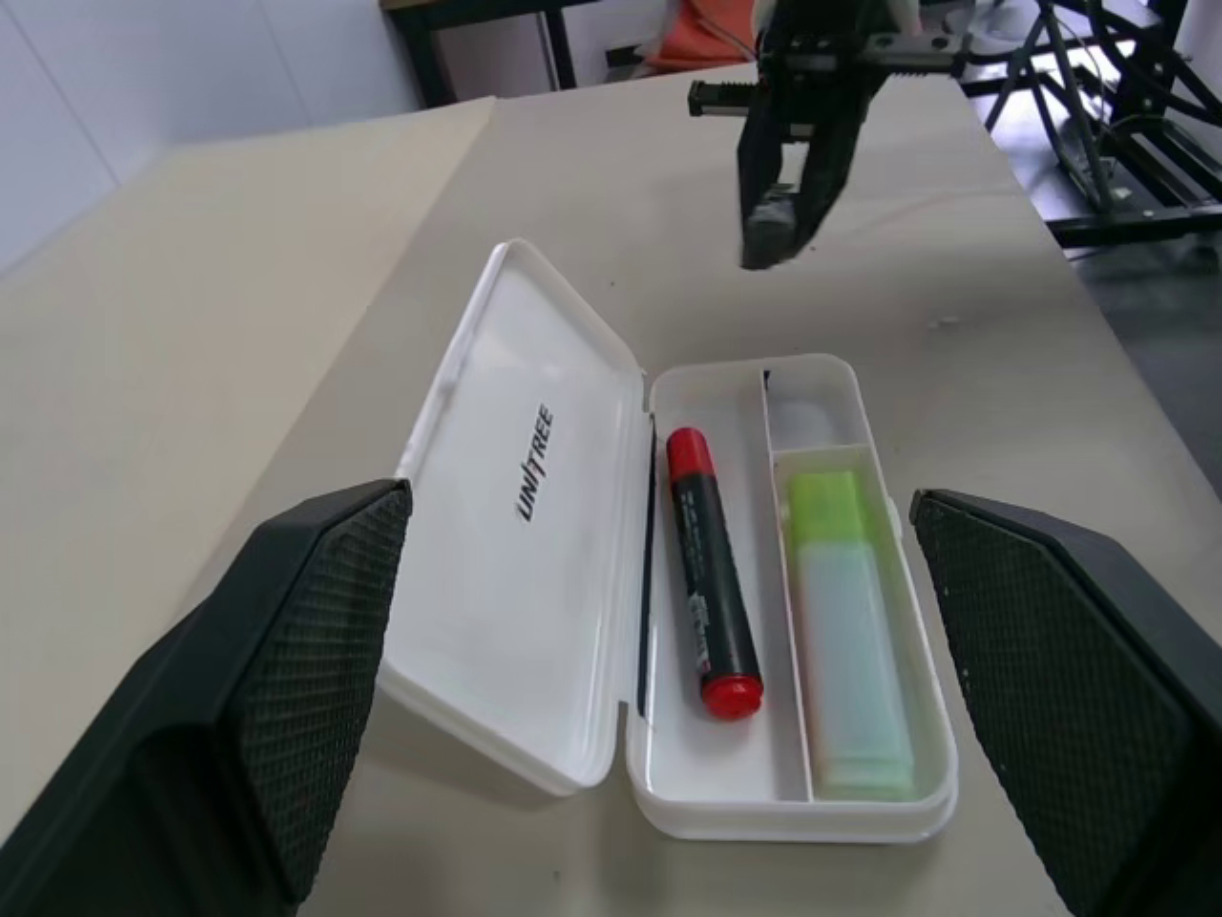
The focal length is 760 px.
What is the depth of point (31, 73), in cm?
66.8
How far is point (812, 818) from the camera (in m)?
0.186
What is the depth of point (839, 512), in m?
0.259
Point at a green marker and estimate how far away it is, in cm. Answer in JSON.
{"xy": [842, 631], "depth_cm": 23.3}
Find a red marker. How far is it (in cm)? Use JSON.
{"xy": [711, 593], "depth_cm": 23.7}
